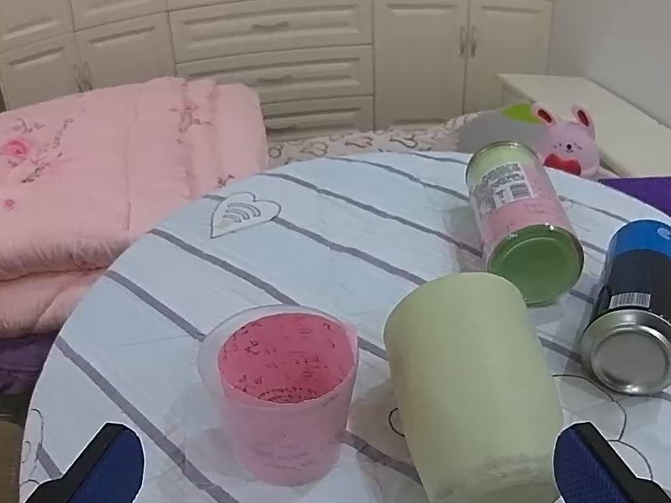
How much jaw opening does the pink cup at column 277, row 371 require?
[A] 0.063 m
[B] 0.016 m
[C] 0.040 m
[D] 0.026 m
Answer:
A
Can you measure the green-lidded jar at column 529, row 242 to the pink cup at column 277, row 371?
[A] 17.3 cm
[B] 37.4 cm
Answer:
A
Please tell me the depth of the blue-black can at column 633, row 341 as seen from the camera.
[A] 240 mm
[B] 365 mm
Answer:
A
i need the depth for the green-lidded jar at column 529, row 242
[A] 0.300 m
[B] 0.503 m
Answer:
A
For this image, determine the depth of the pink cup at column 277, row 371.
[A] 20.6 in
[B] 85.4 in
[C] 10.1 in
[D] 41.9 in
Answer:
C
